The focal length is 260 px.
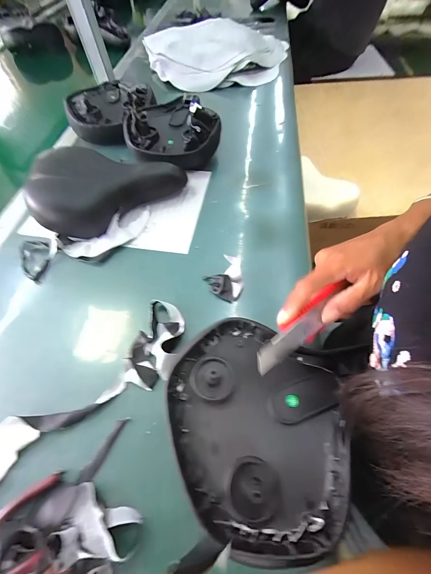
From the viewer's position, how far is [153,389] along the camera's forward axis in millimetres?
296

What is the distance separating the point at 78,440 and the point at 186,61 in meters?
0.879

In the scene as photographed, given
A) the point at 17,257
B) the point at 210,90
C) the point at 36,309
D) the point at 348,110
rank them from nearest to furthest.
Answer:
1. the point at 36,309
2. the point at 17,257
3. the point at 210,90
4. the point at 348,110

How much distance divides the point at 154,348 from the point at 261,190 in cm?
32.7

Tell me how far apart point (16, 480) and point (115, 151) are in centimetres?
57.6

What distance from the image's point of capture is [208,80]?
2.283 ft

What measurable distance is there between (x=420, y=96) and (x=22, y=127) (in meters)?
1.721

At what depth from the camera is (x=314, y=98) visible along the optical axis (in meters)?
1.080

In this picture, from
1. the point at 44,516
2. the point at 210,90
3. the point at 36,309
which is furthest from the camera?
the point at 210,90

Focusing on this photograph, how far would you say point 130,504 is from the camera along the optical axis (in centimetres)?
24.3

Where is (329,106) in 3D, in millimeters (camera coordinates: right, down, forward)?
(484, -765, 1093)

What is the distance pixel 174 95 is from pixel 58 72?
59.8cm

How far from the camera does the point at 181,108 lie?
57.0cm

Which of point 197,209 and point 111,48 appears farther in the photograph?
point 111,48

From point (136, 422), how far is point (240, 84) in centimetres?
84.5

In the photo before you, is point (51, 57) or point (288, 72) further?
point (51, 57)

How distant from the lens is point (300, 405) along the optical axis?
0.239 meters

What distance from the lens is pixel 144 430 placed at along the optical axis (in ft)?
0.902

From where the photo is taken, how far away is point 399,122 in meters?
1.049

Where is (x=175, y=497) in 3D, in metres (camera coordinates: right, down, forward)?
(-0.038, 0.200, 0.245)

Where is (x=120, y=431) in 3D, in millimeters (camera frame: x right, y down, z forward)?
(-101, 154, 275)

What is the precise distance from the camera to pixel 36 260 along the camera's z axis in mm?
400

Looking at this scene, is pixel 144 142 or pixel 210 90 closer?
pixel 144 142
